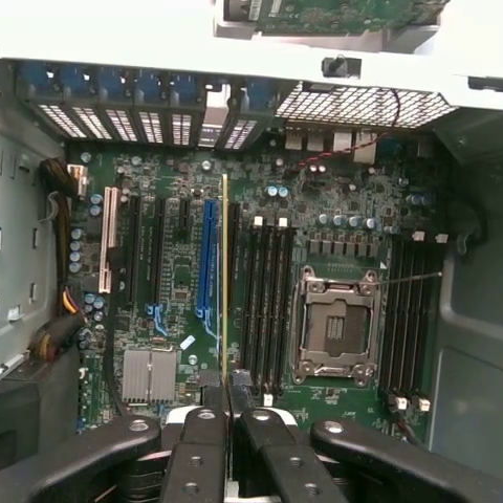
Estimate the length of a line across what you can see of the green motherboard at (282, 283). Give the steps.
Actual span ~ 31.9 cm
Edge pixels: (70, 278), (437, 288)
Span in pixels = sqrt((437 - 70)**2 + (288 - 278)**2) = 367 px
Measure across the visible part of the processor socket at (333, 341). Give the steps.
Actual span ~ 8.4 cm
Edge pixels: (331, 376), (337, 280)
Span in pixels = sqrt((337 - 331)**2 + (376 - 280)**2) = 96 px
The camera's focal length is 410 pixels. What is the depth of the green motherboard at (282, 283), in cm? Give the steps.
Distance = focal length * actual span / span in pixels = 410 * 31.9 / 367 = 35.6 cm
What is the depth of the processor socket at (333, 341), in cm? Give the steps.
Distance = focal length * actual span / span in pixels = 410 * 8.4 / 96 = 35.9 cm
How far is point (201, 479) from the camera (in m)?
0.078
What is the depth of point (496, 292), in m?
0.305
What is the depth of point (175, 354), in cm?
35.1
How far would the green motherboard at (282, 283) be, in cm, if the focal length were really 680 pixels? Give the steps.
Distance = focal length * actual span / span in pixels = 680 * 31.9 / 367 = 59.1 cm
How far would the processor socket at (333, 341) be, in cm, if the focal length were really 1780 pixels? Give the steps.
Distance = focal length * actual span / span in pixels = 1780 * 8.4 / 96 = 155.8 cm
